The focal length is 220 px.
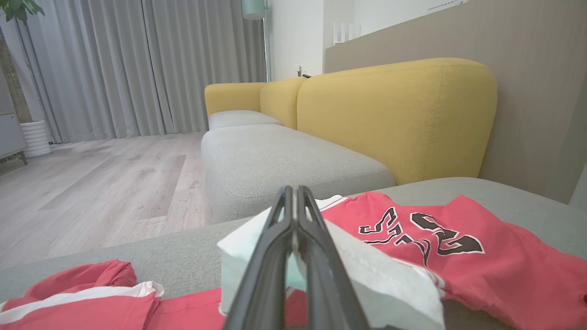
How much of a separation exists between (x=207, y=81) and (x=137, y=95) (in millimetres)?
921

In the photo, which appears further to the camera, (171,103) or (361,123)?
(171,103)

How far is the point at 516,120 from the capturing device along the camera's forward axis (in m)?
0.680

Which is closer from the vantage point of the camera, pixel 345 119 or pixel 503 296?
pixel 503 296

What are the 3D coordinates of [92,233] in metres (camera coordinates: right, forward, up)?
(-0.896, 0.963, -0.261)

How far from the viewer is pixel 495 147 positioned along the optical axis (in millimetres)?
738

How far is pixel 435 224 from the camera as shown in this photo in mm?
272

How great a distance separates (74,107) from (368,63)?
3500 mm

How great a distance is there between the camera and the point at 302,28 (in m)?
2.017

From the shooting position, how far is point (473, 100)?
2.120 ft

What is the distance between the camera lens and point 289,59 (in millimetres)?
2425

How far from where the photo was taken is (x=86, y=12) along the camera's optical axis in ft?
8.081

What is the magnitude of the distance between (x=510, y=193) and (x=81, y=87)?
401.4 cm

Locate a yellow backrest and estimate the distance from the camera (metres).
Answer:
(394, 114), 0.755 metres

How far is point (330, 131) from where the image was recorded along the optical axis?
118.0 cm

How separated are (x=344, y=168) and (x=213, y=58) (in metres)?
3.162

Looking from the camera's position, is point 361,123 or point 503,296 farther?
point 361,123

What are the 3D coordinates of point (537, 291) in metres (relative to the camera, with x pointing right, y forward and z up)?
(0.245, 0.209, -0.117)
